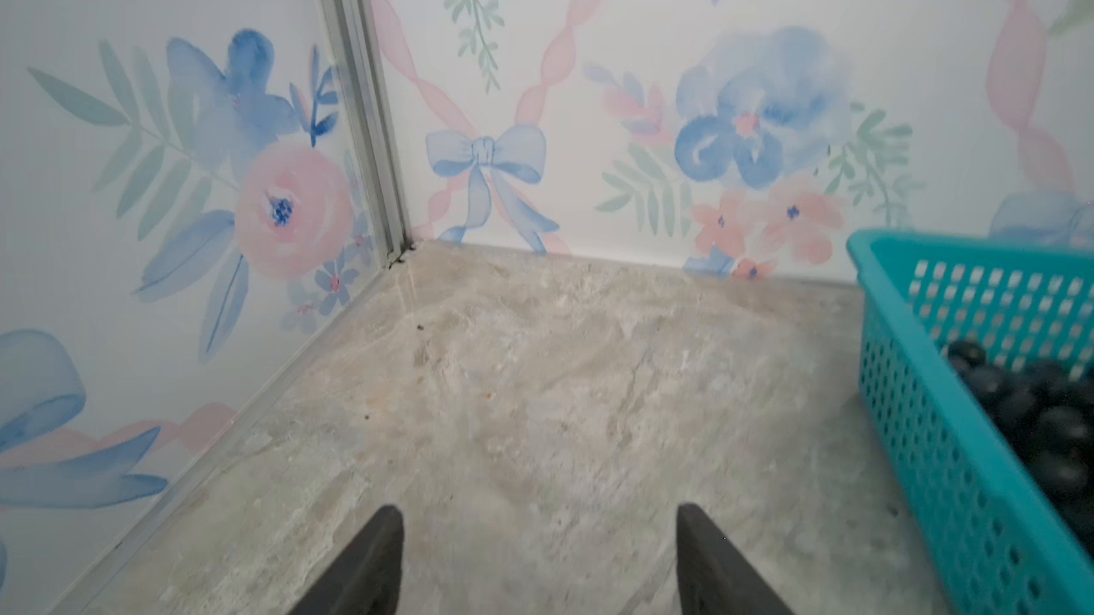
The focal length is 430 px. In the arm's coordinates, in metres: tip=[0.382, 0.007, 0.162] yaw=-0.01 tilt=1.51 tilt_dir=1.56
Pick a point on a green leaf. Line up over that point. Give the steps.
Green leaf: at (92, 110)
Going straight down, the gripper lands: below the image
Error right in the image ≈ -0.280 m
Error up in the image ≈ 0.228 m
Image right, in the arm's axes = (cos(yaw), sin(yaw)) = (cos(-0.01), sin(-0.01)) = (1.000, -0.010)
Image up, in the arm's axes = (-sin(yaw), cos(yaw)) = (0.010, 1.000)
Move = error right × image right + error up × image up = -0.280 × (1.000, -0.010) + 0.228 × (0.010, 1.000) = (-0.278, 0.231) m
New position = tip + move = (0.382, 0.007) + (-0.278, 0.231) = (0.104, 0.238) m
Length of the move = √((-0.278)² + 0.231²) = 0.361 m
Lined up before the move (within 0.02 m)? 0.361 ≥ 0.02, so no
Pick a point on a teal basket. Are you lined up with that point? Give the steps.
Teal basket: at (1012, 586)
Going straight down, the gripper lands: below the image
Error right in the image ≈ 0.177 m
Error up in the image ≈ 0.029 m
Image right, in the arm's axes = (cos(yaw), sin(yaw)) = (cos(-0.01), sin(-0.01)) = (1.000, -0.010)
Image up, in the arm's axes = (-sin(yaw), cos(yaw)) = (0.010, 1.000)
Move = error right × image right + error up × image up = 0.177 × (1.000, -0.010) + 0.029 × (0.010, 1.000) = (0.177, 0.027) m
New position = tip + move = (0.382, 0.007) + (0.177, 0.027) = (0.559, 0.034) m
Length of the move = √(0.177² + 0.027²) = 0.179 m
Lined up (within 0.02 m)? 0.179 ≥ 0.02, so no
